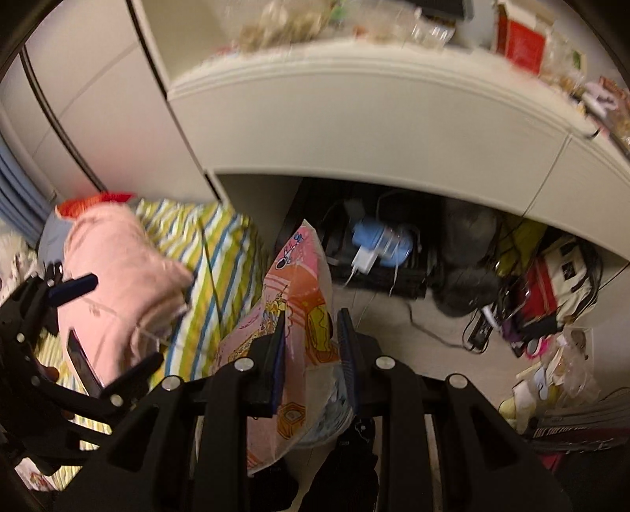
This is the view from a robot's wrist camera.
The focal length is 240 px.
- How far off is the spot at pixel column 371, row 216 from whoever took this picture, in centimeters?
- About 81.6 cm.
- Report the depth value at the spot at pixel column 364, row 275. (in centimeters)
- Maybe 73.3 cm.
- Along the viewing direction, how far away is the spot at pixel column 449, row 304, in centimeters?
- The spot at pixel column 449, row 304 sits about 69.1 cm away.
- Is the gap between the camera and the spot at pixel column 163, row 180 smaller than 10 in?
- Nope.
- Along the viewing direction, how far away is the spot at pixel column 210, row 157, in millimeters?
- Estimated at 369 mm.
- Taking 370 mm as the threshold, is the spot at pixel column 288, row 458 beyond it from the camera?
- Yep.
